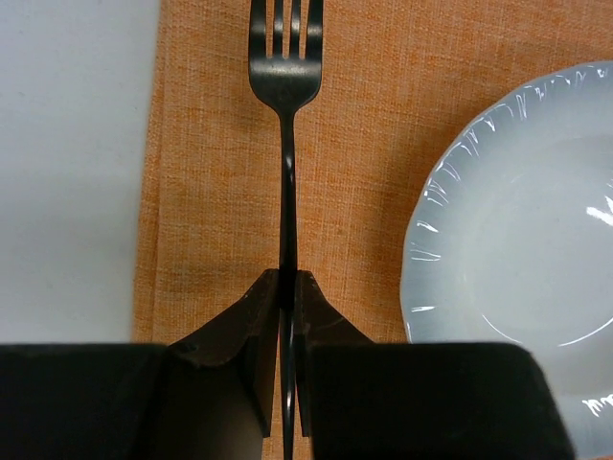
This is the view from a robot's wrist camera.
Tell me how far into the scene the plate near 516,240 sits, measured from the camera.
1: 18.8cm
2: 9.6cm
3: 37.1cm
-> 1
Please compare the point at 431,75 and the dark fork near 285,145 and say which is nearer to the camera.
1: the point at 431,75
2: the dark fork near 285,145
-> 2
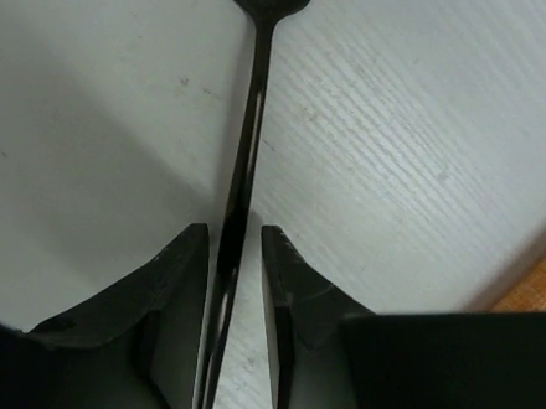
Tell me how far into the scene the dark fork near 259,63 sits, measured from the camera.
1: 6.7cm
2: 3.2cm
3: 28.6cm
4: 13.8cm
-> 4
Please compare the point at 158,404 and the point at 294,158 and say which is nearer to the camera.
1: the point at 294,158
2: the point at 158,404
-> 2
